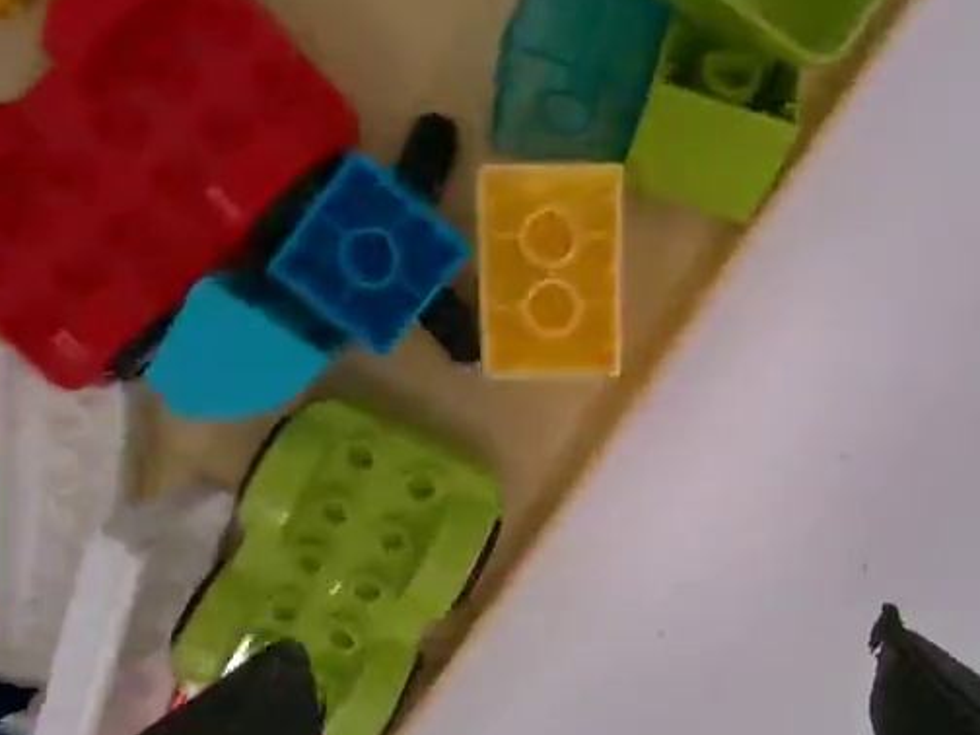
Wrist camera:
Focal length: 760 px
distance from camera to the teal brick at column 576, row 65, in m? Estimated at 0.169 m.
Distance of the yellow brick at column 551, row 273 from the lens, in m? About 0.175 m from the camera.
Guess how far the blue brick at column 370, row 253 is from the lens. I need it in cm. It's roughly 17.0 cm from the lens.
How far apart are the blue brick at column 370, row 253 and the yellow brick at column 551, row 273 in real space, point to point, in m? Close to 0.041 m.
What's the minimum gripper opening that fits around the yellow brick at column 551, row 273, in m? roughly 0.033 m
